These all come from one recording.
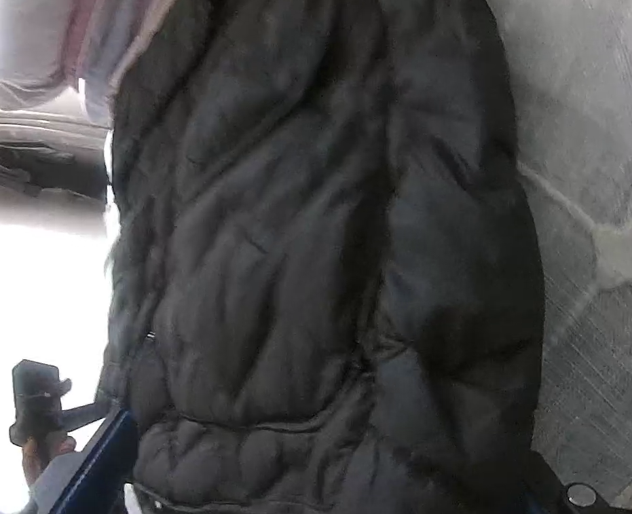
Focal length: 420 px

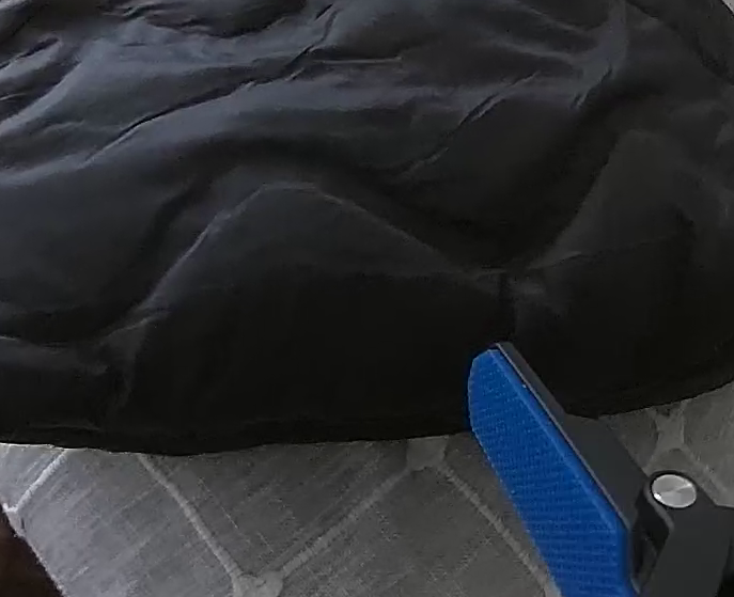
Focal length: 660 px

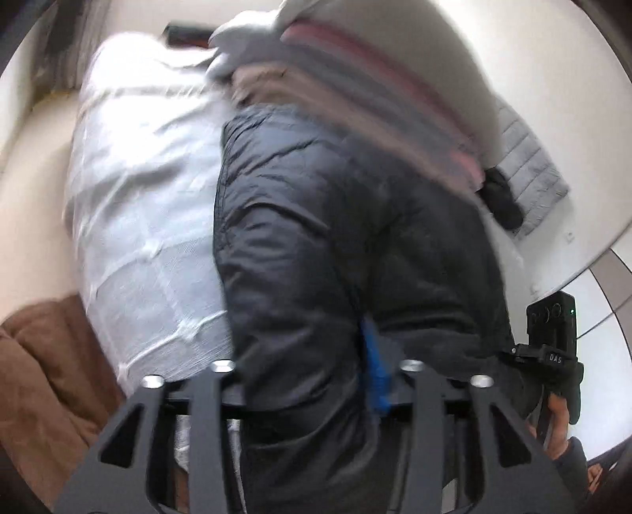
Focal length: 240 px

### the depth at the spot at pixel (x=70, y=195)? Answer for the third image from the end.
2.560 m

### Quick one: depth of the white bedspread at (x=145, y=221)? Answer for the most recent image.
0.160 m

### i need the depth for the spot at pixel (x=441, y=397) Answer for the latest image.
0.058 m

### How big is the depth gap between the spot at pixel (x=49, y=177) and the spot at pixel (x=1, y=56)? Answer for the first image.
1.758 m

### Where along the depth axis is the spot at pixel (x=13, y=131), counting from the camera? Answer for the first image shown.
2.194 m

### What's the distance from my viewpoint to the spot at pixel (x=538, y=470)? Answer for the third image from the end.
0.090 m

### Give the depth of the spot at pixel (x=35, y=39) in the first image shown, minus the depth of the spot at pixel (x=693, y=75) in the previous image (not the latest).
0.413 m

